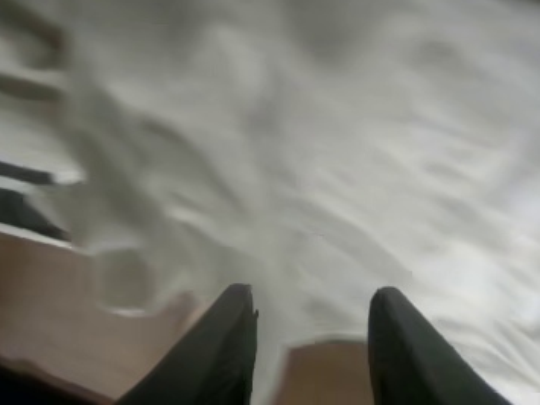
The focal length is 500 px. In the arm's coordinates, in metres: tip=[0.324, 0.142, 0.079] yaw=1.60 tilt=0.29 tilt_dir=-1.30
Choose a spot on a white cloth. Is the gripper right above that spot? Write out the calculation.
White cloth: at (482, 131)
Spot straight below the gripper: (383, 112)
Offset right in the picture ≈ 0.033 m
Offset up in the picture ≈ -0.002 m
Picture right, in the arm's axes = (cos(yaw), sin(yaw)) = (cos(1.60), sin(1.60)) = (-0.029, 1.000)
Picture up, in the arm's axes = (-sin(yaw), cos(yaw)) = (-1.000, -0.029)
Move = offset right × picture right + offset up × picture up = 0.033 × (-0.029, 1.000) + (-0.002) × (-1.000, -0.029) = (0.001, 0.033) m
Target = tip + move = (0.324, 0.142) + (0.001, 0.033) = (0.325, 0.175) m
Distance to move = √(0.001² + 0.033²) = 0.033 m
Lined up (within 0.02 m)? 0.033 ≥ 0.02, so no
